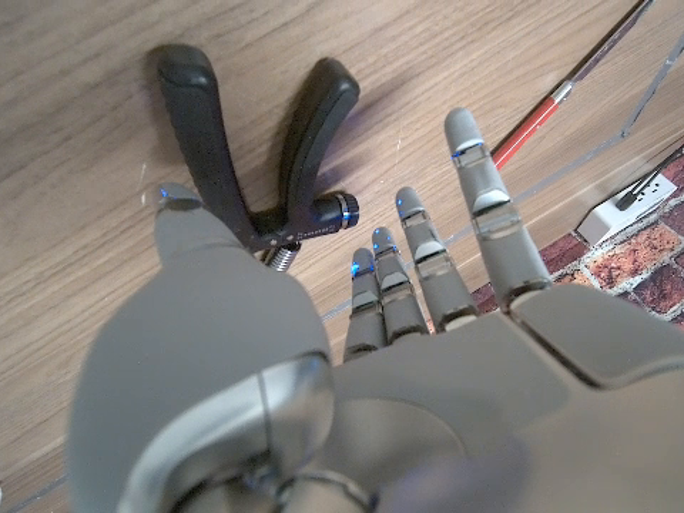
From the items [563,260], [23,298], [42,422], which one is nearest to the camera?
[23,298]

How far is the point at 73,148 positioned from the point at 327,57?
0.117 meters

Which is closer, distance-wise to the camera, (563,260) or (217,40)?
(217,40)

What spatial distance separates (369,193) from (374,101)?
72 mm

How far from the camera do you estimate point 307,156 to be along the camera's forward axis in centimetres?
17.0

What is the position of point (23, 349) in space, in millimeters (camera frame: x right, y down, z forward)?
(-201, 55, 214)

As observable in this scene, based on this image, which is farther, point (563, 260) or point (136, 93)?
point (563, 260)

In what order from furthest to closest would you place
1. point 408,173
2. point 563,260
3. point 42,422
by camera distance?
point 563,260, point 42,422, point 408,173

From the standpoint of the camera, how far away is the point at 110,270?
7.76 inches

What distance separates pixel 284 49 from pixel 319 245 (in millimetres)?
145

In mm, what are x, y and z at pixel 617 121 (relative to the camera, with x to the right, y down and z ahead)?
(318, -142, 347)

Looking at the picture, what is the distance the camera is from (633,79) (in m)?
0.296

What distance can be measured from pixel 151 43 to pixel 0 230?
4.23 inches

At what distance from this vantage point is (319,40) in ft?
0.495

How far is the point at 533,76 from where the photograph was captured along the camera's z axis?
231 mm

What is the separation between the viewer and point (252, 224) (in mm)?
199

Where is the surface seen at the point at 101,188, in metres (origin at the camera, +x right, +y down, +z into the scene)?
(-0.114, -0.029, 0.160)

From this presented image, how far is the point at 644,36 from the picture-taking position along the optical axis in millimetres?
254

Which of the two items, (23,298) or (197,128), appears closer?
(197,128)

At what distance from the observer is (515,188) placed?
14.06 inches

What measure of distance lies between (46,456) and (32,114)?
1.169 feet

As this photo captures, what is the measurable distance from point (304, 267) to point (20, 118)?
0.187 meters

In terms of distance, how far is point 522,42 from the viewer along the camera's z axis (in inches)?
7.98
